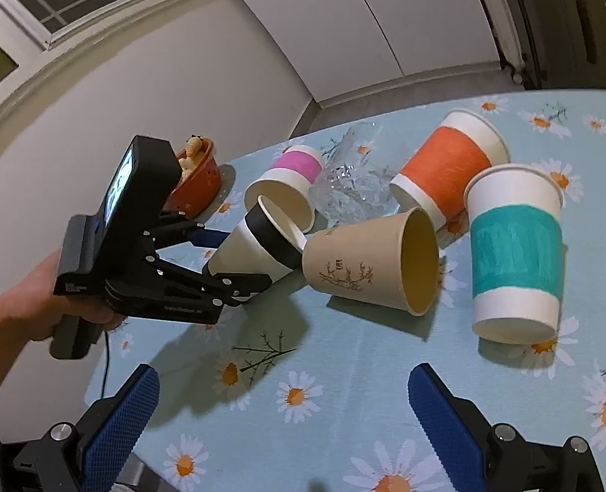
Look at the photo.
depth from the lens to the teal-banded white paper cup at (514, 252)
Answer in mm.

Depth: 137 millimetres.

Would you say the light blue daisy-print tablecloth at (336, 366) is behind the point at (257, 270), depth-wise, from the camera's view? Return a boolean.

False

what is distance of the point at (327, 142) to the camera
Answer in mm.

Depth: 432 millimetres.

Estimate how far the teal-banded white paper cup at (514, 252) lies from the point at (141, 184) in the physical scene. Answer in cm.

Approximately 21 centimetres.

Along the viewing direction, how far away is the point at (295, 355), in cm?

Depth: 24 centimetres.

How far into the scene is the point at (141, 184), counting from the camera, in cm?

The depth is 16 centimetres.

